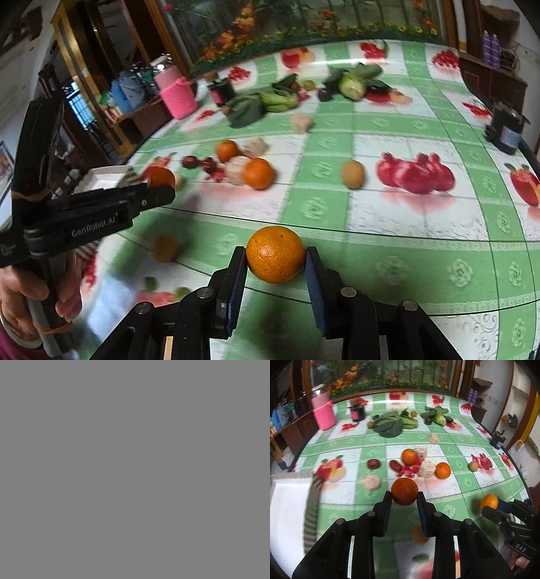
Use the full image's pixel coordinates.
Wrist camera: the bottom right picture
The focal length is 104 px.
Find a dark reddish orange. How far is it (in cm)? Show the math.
Position in the image: (404, 489)
Endpoints: (404, 477), (404, 505)
Span in the image = 505 − 477 = 28 px
True span ≈ 3.2 cm
Distance = focal length × true span / span in the image = 104 × 3.2 / 28 = 11.9 cm
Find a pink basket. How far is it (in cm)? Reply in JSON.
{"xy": [325, 415], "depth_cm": 25.5}
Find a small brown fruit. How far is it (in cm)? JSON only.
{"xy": [473, 466], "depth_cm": 19.7}
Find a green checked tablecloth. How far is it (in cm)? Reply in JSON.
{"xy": [455, 494], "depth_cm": 17.2}
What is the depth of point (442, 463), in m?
0.18
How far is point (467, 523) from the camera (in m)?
0.06
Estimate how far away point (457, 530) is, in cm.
6.2
